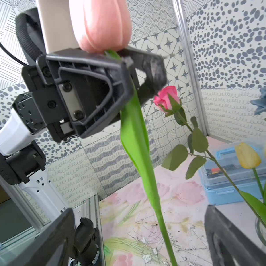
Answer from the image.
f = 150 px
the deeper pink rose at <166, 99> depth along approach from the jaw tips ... 247 millimeters
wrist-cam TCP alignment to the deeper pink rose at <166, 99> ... Right 58 millimeters / up 2 millimeters
